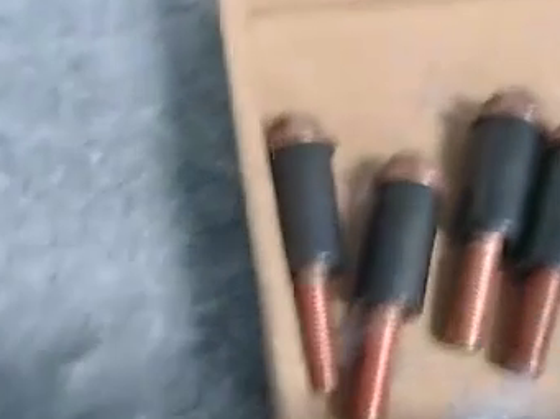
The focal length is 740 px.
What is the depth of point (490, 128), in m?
0.20
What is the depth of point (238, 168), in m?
0.21
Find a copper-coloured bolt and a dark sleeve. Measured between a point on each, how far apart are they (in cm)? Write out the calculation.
Copper-coloured bolt: pixel (371, 368), depth: about 17.8 cm
Dark sleeve: pixel (306, 204), depth: about 18.6 cm
Gap across the image: about 4.4 cm
Depth gap = 18.6 - 17.8 = 0.8 cm
Distance = sqrt(gap across the image^2 + depth gap^2) = sqrt(4.4^2 + 0.8^2) = 4.5 cm
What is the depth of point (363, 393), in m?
0.18
